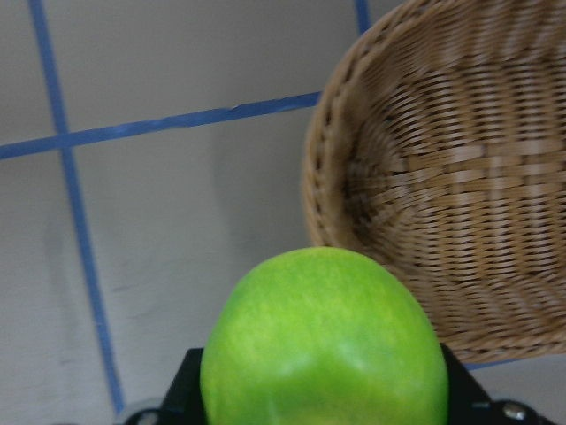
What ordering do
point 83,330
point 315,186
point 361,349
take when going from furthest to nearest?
point 83,330 > point 315,186 > point 361,349

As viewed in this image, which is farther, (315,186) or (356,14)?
(356,14)

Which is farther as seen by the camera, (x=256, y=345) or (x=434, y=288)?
(x=434, y=288)

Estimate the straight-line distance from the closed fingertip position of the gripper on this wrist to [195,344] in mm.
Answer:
194

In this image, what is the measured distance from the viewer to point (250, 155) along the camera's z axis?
313mm

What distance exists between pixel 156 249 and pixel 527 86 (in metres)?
0.315

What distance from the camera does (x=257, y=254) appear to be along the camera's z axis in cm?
32.2

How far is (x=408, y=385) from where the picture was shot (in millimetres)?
105

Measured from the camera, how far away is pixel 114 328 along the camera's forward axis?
1.051 ft

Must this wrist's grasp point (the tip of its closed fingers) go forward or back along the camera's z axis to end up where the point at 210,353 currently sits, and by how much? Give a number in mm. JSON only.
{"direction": "back", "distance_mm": 41}

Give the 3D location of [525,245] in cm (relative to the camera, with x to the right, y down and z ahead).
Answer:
(19.2, 2.9, 33.0)

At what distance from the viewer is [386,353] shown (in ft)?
0.346

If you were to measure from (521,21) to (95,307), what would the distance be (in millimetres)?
372

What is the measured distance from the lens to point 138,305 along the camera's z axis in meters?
0.320

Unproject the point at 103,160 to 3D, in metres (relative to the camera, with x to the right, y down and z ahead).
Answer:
(-0.138, -0.037, 0.306)

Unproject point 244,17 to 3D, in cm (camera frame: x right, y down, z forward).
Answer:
(-3.2, -14.2, 30.2)

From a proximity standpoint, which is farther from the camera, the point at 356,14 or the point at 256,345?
the point at 356,14

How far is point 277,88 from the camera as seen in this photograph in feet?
1.014

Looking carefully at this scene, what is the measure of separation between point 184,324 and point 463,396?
24.8 centimetres

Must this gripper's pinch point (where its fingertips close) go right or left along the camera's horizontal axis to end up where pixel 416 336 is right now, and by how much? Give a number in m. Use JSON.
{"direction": "right", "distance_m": 0.025}

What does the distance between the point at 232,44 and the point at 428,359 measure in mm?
263

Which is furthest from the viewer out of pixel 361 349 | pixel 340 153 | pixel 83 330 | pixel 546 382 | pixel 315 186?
pixel 546 382

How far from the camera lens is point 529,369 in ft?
1.150

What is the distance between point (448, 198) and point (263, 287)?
0.245m

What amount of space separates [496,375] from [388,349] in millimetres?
305

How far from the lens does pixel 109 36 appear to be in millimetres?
297

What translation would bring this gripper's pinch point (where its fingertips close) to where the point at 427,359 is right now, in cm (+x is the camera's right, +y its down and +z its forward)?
(2.8, -1.8, -4.6)
